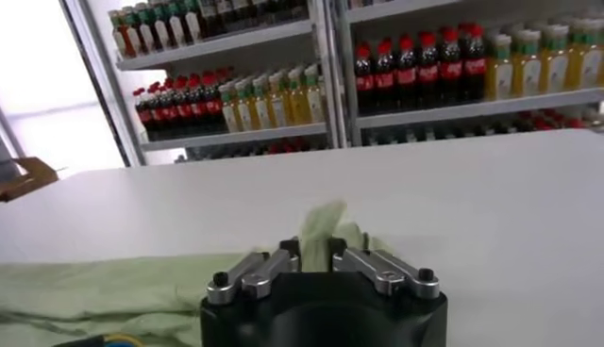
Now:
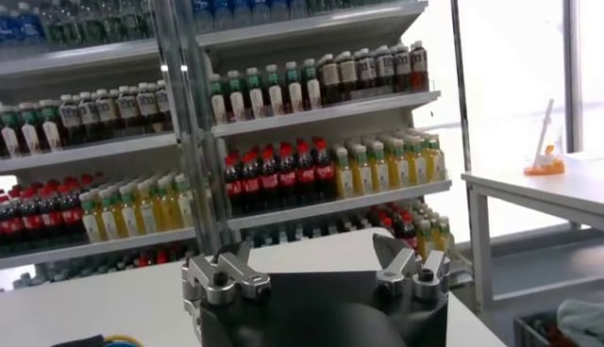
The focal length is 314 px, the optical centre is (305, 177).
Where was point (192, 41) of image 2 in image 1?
out of view
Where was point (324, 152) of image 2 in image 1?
[479, 40]
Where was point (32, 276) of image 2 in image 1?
[185, 158]
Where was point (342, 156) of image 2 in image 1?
[502, 46]
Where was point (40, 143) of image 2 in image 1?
[184, 36]
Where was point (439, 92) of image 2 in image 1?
out of view
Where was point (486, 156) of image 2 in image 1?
out of view
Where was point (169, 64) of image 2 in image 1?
out of view
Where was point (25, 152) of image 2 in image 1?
[174, 44]
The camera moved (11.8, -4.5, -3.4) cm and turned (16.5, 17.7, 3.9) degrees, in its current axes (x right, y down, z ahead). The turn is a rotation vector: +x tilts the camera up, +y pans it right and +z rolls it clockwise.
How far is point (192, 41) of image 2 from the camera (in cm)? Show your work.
Same point in image 1: out of view, so can't triangulate
Estimated depth ≈ 111.5 cm
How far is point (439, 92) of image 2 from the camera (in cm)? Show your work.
Same point in image 1: out of view, so can't triangulate
Estimated depth ≈ 121.9 cm
